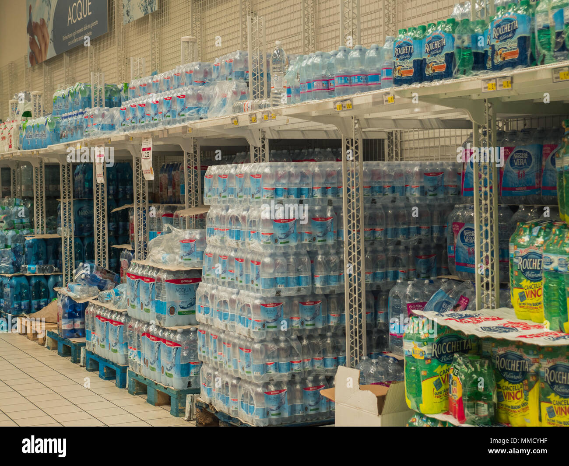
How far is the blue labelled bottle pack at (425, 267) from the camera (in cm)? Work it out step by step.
Edges: (425, 254), (425, 278)
Real span ≈ 18.7 cm
Span in pixels = 278 - 254 = 24 px
Focal length ≈ 710 px
Distance from the camera = focal length · real span / span in pixels = 710 · 18.7 / 24 = 553.2 cm
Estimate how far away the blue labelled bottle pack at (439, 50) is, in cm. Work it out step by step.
Edges: (440, 20), (437, 79)
Real span ≈ 29.9 cm
Span in pixels = √((440 - 437)² + (79 - 20)²) = 59 px
Distance from the camera = focal length · real span / span in pixels = 710 · 29.9 / 59 = 359.8 cm
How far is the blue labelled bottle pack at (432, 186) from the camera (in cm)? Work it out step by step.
Edges: (433, 171), (433, 197)
Real span ≈ 20.3 cm
Span in pixels = 197 - 171 = 26 px
Distance from the camera = focal length · real span / span in pixels = 710 · 20.3 / 26 = 554.3 cm
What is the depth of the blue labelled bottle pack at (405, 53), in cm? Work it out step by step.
Edges: (408, 28), (407, 84)
Real span ≈ 30.1 cm
Span in pixels = √((408 - 407)² + (84 - 28)²) = 56 px
Distance from the camera = focal length · real span / span in pixels = 710 · 30.1 / 56 = 381.6 cm
